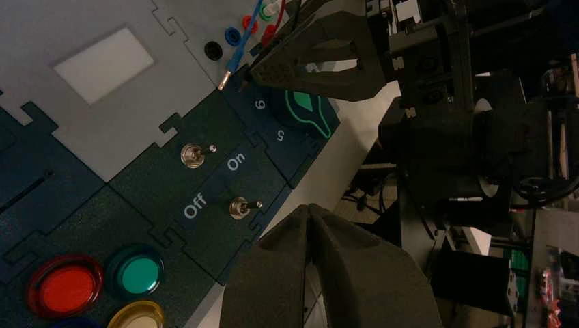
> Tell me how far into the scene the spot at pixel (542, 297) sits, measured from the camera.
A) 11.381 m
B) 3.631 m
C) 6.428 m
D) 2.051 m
D
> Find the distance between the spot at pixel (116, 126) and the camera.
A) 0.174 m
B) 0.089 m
A
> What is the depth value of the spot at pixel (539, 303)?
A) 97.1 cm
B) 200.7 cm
B
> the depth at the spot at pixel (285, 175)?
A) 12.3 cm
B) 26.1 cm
B
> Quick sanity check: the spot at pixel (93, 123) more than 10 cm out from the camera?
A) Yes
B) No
A
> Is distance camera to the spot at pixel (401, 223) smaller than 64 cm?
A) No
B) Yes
B
